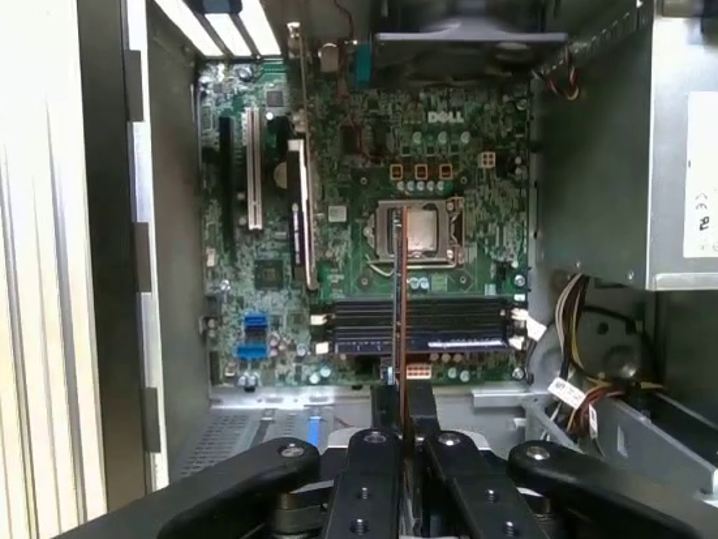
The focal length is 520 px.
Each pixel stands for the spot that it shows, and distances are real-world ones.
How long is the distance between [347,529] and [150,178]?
0.20 metres

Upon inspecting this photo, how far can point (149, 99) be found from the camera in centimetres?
23.1

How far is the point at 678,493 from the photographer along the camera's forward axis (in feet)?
0.31

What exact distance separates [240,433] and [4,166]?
0.27m

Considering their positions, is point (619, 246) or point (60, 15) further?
point (60, 15)

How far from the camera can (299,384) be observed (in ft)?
1.31

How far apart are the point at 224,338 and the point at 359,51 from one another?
22.8 cm

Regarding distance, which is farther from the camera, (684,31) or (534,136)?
(534,136)

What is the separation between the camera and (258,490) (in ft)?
0.33

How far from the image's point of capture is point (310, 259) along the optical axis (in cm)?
31.9

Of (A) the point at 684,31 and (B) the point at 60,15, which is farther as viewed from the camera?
(B) the point at 60,15

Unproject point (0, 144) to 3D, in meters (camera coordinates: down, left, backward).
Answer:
(-0.095, 0.273, -0.387)

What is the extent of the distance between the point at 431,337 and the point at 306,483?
285 mm

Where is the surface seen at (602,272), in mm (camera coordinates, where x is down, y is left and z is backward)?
(1, -140, -295)

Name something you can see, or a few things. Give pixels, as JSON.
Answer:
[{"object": "ram", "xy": [400, 319]}]

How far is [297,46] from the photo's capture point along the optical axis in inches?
12.22

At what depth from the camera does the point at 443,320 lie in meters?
0.39

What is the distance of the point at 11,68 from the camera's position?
1.249 ft
